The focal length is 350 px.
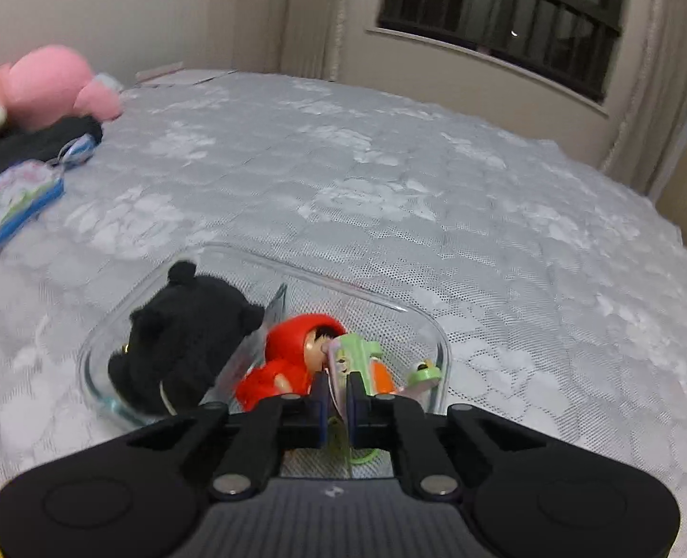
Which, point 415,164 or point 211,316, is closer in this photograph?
point 211,316

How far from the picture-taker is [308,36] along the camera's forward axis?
1663 millimetres

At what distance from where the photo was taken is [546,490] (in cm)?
4.8

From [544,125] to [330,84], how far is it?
131.9cm

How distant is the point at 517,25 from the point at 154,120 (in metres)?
1.947

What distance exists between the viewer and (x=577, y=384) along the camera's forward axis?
0.255 meters

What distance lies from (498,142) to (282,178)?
662 millimetres

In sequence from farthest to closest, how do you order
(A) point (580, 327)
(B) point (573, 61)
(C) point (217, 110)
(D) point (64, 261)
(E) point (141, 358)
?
(B) point (573, 61) → (C) point (217, 110) → (A) point (580, 327) → (D) point (64, 261) → (E) point (141, 358)

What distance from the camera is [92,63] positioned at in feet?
2.509

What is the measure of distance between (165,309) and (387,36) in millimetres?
2049

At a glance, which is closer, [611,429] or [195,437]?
[195,437]

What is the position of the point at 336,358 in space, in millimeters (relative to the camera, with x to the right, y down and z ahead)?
(-3, 35, 156)

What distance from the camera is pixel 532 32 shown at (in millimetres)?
1415

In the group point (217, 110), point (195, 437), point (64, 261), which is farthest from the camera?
point (217, 110)

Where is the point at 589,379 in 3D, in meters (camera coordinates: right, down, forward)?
(0.231, 0.090, 0.260)

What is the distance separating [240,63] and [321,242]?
1.709 meters

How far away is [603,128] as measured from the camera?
4.846ft

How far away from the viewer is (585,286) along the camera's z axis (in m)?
0.377

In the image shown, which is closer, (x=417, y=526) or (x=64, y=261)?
(x=417, y=526)

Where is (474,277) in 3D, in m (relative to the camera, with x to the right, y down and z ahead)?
(0.135, -0.003, 0.345)

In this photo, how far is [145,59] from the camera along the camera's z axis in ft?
3.173

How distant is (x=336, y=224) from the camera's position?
37.8 centimetres

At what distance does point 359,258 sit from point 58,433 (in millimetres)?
293
